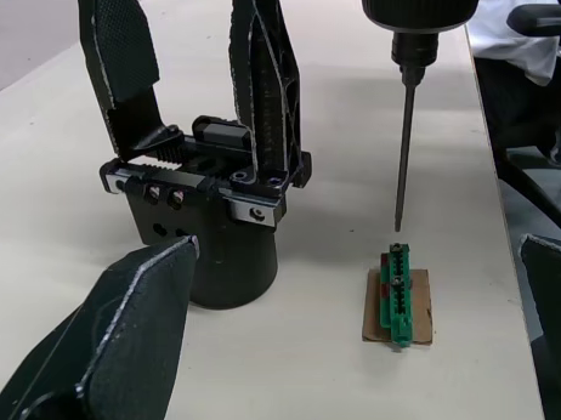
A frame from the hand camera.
In the depth comparison of the small green block located at (397,298) and the spot at (188,266), the closer one is the spot at (188,266).
Going straight from the spot at (188,266) to the small green block located at (397,298) covers 11.9 centimeters.
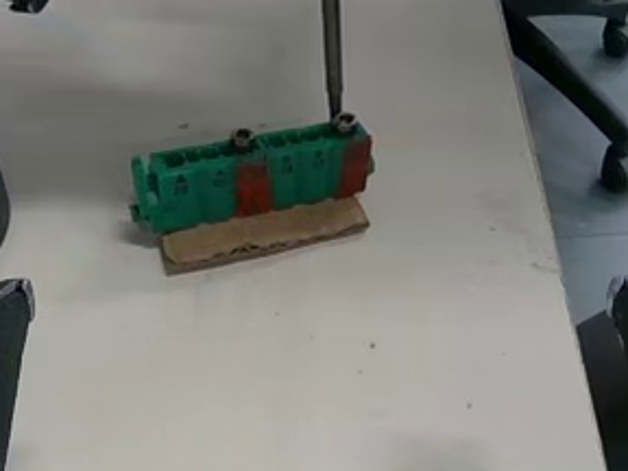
In the depth comparison of the spot at (570,439) and the spot at (587,107), the closer one is the spot at (570,439).
Going straight from the small green block located at (251,175) to the spot at (317,197) covers 1.6 centimeters.
